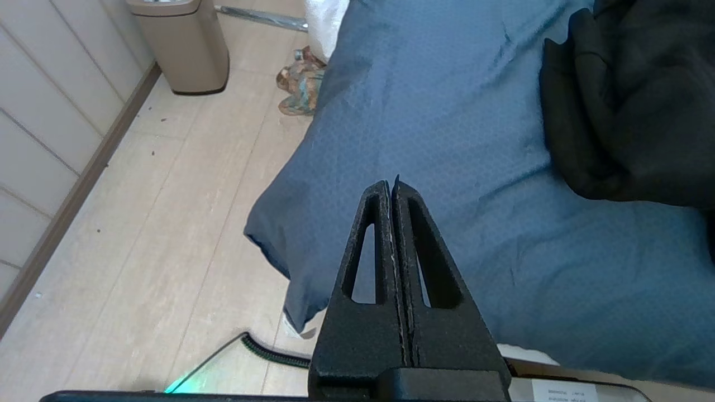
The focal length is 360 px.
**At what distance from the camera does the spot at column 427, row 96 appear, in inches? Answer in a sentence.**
Looking through the camera, the spot at column 427, row 96 is about 13.6 in away.

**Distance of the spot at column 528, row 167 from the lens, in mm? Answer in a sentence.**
The spot at column 528, row 167 appears at a camera distance of 331 mm.

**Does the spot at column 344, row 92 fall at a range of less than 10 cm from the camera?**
no

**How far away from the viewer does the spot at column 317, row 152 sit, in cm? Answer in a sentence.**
The depth of the spot at column 317, row 152 is 34.5 cm.

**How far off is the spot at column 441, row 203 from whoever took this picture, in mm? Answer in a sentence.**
The spot at column 441, row 203 sits 323 mm from the camera.

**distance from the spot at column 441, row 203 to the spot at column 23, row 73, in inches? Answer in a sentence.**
The distance from the spot at column 441, row 203 to the spot at column 23, row 73 is 26.0 in.

